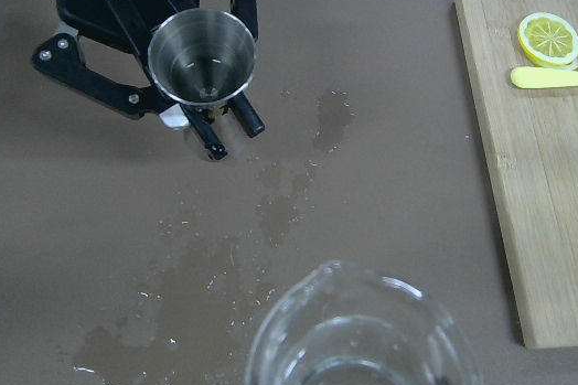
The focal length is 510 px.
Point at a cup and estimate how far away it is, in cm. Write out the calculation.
Position in the image: (353, 328)
Edge pixels: (261, 324), (456, 324)
Apparent size = 456 - 261 = 195 px
Physical size ≈ 14.7 cm
Distance = focal length × physical size / apparent size = 510 × 14.7 / 195 = 38.4 cm
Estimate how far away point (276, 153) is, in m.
0.436
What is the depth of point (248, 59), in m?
0.235
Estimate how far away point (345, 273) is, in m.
0.396
